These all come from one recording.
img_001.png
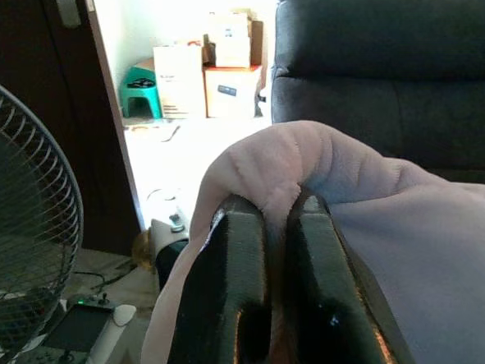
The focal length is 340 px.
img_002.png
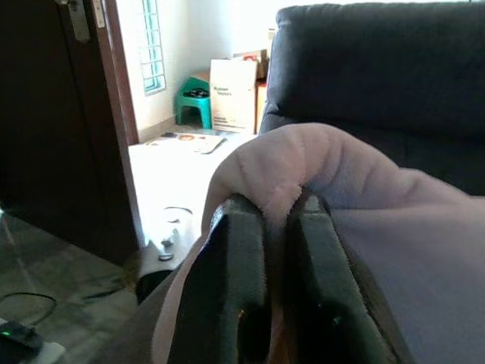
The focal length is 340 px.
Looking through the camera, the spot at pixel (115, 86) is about ninety-one centimetres away.
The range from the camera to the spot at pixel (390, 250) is nine centimetres.
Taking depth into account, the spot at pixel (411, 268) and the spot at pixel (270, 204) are four centimetres apart.
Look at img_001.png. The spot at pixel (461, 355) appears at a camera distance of eight centimetres.
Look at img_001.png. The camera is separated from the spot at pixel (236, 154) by nine centimetres.
